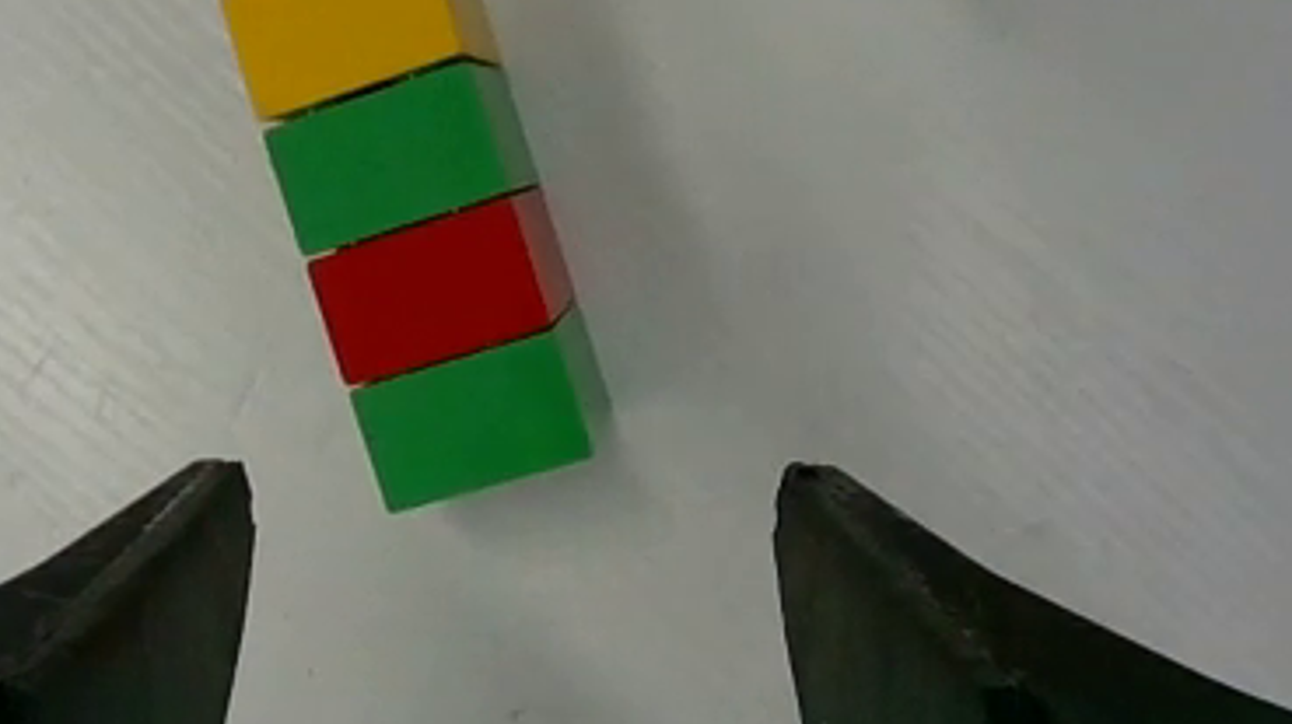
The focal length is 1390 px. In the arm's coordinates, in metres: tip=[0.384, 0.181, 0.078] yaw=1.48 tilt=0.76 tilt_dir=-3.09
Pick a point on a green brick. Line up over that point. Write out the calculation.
Green brick: pixel (397, 155)
Where the gripper would land: (557, 409)
Error right in the picture ~ -0.022 m
Error up in the picture ~ 0.036 m
Picture right, in the arm's axes = (cos(yaw), sin(yaw)) = (cos(1.48), sin(1.48)) = (0.091, 0.996)
Picture up, in the arm's axes = (-sin(yaw), cos(yaw)) = (-0.996, 0.091)
Move = error right * picture right + error up * picture up = -0.022 * (0.091, 0.996) + 0.036 * (-0.996, 0.091) = (-0.038, -0.019) m
Target = tip + move = (0.384, 0.181) + (-0.038, -0.019) = (0.346, 0.162) m
Length of the move = sqrt((-0.038)**2 + (-0.019)**2) = 0.042 m
Lined up already (within 0.02 m)? 0.042 >= 0.02, so no
